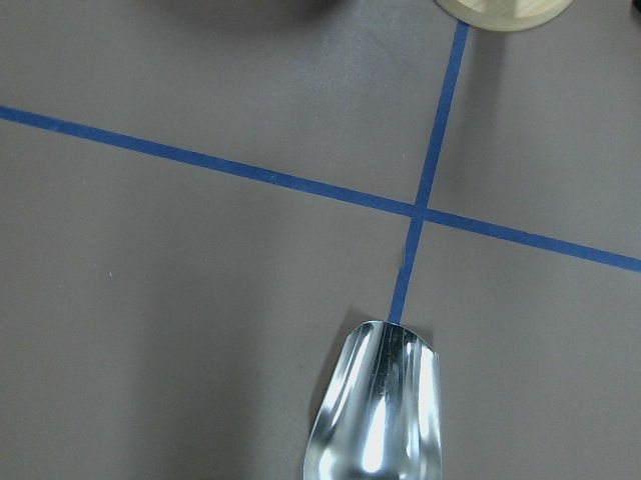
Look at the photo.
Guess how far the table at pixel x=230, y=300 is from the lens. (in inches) About 14.0 in.
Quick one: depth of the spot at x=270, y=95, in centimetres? About 36.2 cm.
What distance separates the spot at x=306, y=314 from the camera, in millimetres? About 357 mm.
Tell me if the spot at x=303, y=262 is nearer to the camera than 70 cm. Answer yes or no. Yes.
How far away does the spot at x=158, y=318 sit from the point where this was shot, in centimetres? About 35.2 cm.
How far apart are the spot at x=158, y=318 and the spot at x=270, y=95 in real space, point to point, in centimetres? About 19.3 cm.
